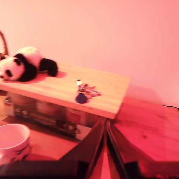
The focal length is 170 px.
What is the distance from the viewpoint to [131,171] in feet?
0.198

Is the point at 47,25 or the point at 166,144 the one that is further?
the point at 47,25

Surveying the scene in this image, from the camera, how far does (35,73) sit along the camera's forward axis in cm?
54.8

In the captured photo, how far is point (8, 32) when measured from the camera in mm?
915

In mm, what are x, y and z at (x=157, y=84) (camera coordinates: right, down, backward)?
(300, -21, -744)

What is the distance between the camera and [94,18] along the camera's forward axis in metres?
0.732

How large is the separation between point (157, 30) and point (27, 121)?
1.906ft

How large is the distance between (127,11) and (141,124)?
44.1 centimetres

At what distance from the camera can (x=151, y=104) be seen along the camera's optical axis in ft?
2.496

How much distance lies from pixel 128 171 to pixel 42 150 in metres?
0.448

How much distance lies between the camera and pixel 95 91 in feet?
1.638

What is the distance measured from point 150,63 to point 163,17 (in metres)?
0.180

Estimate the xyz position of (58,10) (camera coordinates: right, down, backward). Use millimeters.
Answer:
(-133, -349, -774)

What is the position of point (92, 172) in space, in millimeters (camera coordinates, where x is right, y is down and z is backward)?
(1, 39, -81)

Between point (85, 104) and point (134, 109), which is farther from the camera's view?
point (134, 109)

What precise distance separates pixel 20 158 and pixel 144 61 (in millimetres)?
577

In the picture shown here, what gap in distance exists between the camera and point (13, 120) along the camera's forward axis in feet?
1.900

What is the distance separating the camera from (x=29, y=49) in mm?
572

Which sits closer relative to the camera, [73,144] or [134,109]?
[73,144]

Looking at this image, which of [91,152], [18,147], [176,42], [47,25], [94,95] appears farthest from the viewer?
[47,25]

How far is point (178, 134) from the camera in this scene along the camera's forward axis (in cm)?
57.9

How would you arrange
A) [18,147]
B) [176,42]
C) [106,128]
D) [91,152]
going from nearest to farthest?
[91,152]
[106,128]
[18,147]
[176,42]

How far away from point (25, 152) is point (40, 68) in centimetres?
27.1
